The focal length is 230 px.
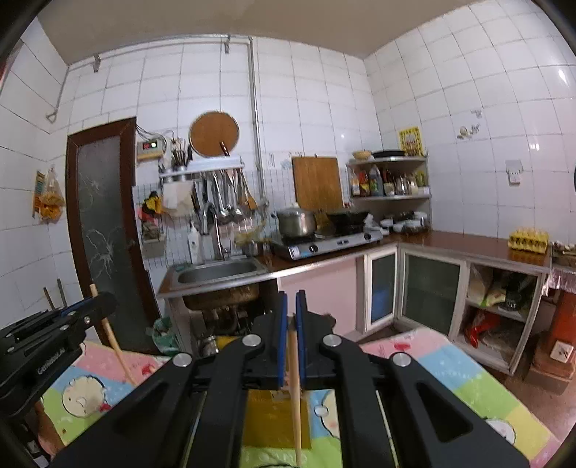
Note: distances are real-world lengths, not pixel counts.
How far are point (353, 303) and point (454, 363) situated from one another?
3.860 feet

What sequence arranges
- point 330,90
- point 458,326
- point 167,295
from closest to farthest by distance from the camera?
point 167,295 < point 458,326 < point 330,90

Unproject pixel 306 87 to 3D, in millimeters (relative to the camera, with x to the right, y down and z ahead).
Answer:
(161, -1314, 1718)

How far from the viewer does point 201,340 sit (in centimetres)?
124.7

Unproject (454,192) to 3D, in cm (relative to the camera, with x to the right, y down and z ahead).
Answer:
(135.4, -34.9, 145.0)

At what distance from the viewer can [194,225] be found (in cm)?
144.3

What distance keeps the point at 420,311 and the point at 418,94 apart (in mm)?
1848

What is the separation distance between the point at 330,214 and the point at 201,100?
1.298 meters

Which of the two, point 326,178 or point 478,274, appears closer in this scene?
point 478,274

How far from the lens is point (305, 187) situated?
5.774 ft

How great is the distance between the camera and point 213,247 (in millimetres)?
1525

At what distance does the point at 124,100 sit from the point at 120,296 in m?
1.488

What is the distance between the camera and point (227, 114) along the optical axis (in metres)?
1.464

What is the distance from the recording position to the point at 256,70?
1.513m

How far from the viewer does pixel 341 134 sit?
1.893 metres

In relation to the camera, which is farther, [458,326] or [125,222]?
[125,222]

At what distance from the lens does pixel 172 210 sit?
127.3 cm
